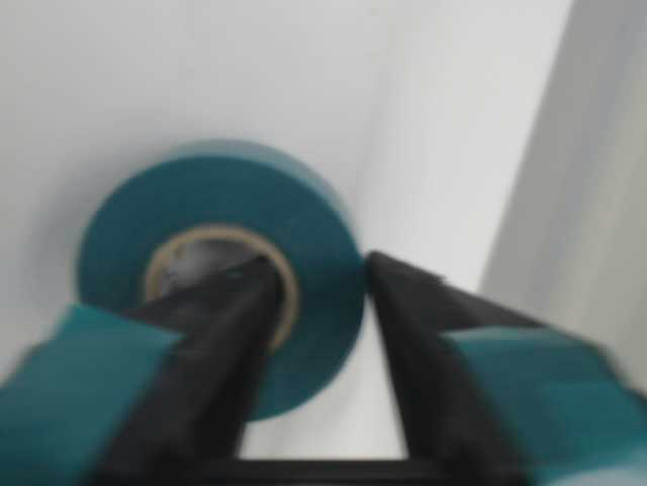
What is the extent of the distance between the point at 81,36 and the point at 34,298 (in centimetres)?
7.1

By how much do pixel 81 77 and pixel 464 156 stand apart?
0.329 ft

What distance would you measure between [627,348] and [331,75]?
0.097 metres

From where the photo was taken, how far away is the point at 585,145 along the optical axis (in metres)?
0.163

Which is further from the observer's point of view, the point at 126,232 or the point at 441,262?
the point at 441,262

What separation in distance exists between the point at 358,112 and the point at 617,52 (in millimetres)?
66

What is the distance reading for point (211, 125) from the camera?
0.166 m

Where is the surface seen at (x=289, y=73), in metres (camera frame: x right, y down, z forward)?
(-0.006, -0.042, 0.163)

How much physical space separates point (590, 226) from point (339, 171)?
0.214 ft

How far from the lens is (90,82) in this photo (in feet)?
0.537

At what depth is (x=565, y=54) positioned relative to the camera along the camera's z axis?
162 millimetres

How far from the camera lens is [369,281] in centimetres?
14.8

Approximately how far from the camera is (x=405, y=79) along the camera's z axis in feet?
0.536

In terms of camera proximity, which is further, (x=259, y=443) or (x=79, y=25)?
(x=259, y=443)

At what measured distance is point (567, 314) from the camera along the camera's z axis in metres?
0.164

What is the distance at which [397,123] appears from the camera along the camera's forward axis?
0.543ft

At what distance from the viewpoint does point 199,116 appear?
0.542 ft

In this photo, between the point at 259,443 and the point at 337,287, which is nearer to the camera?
the point at 337,287

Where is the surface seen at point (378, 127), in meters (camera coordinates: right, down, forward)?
(0.017, -0.029, 0.166)

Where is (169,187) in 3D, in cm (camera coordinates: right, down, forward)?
(-3.2, -1.1, 14.4)

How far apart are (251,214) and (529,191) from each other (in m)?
0.075
